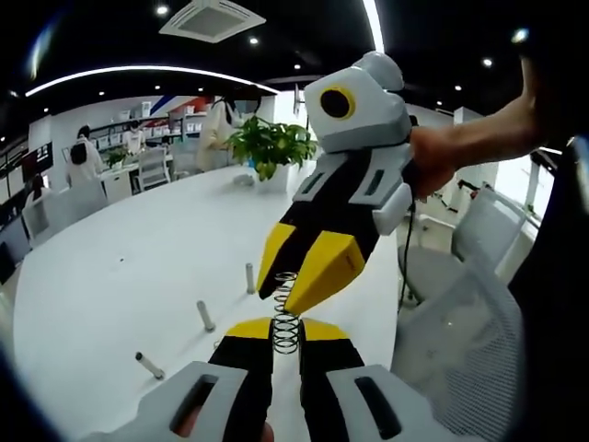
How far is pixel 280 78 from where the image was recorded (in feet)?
14.019

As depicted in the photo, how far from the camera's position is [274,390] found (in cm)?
17.0

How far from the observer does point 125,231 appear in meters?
0.468

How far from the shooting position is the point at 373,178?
4.29 inches

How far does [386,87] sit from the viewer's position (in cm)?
10.0

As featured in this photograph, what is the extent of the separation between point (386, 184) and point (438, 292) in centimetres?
23.1

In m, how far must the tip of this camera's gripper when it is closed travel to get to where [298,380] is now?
0.143

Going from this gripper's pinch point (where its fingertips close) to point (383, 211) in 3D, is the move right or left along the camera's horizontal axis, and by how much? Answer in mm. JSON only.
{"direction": "right", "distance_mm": 45}

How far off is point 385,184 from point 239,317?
267mm

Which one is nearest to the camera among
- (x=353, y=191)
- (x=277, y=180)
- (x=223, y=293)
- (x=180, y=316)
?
(x=353, y=191)

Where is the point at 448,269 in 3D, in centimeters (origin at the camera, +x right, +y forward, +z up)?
(87.7, 79.1, -22.2)

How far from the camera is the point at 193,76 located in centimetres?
369.9

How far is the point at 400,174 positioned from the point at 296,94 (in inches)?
84.86

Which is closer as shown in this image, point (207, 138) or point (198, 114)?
point (207, 138)

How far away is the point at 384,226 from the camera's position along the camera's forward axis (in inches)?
3.69

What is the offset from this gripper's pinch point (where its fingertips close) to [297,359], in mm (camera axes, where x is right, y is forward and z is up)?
(7, 96, -111)

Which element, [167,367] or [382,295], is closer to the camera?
[167,367]

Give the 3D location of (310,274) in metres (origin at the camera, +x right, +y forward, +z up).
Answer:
(0.010, 0.090, -0.022)

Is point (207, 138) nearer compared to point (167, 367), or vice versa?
point (167, 367)

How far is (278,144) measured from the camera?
69.2cm

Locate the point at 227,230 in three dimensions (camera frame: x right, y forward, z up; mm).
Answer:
(-169, 513, -4)

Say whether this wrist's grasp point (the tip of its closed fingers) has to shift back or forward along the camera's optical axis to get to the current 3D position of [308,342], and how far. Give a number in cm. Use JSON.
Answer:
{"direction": "back", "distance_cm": 3.6}

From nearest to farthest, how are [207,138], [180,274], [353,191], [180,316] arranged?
1. [353,191]
2. [180,316]
3. [180,274]
4. [207,138]

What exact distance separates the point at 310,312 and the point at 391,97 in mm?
294

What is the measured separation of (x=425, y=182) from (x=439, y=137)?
48mm

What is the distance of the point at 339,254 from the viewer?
88 mm

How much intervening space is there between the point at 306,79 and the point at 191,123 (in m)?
3.478
